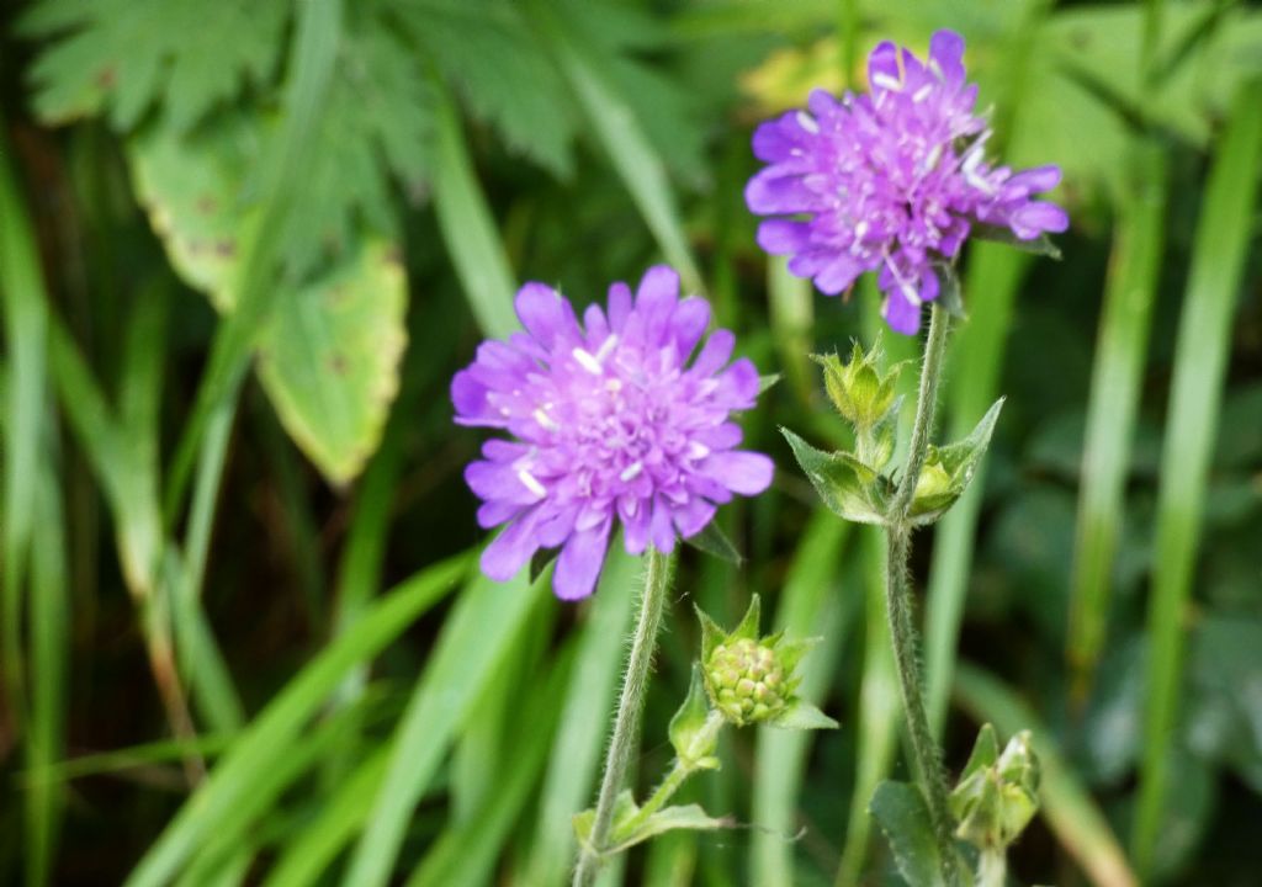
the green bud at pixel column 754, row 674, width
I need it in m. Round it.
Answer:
0.01 m
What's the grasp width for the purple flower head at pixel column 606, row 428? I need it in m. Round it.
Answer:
0.03 m
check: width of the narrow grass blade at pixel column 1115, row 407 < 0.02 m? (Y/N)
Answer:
Y
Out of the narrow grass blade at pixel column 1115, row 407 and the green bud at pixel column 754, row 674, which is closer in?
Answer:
The green bud
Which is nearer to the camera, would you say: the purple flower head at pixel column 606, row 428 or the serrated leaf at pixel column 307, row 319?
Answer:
The purple flower head
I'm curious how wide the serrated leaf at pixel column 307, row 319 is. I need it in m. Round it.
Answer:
0.03 m
